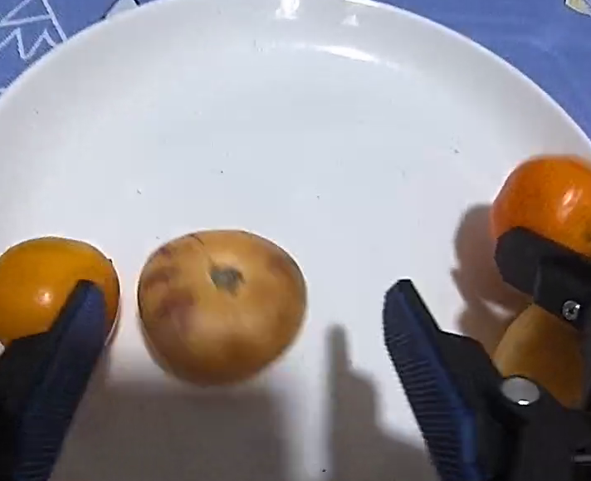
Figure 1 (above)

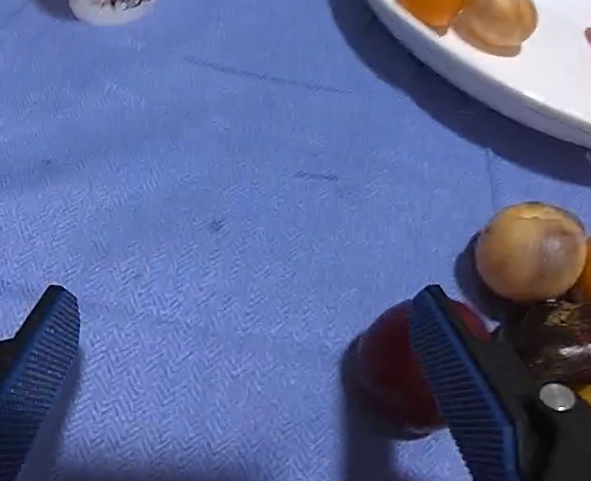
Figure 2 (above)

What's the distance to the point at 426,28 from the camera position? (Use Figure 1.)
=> The camera is 8.9 in from the point at 426,28.
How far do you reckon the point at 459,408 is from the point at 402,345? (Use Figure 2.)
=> About 1.6 in apart.
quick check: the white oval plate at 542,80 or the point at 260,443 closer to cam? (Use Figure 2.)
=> The point at 260,443 is nearer.
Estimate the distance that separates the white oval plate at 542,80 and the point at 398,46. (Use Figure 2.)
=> The distance is about 3.4 in.
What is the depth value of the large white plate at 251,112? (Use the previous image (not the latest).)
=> About 8.3 in.
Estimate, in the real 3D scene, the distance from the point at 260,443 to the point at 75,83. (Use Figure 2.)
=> It's about 6.8 in.
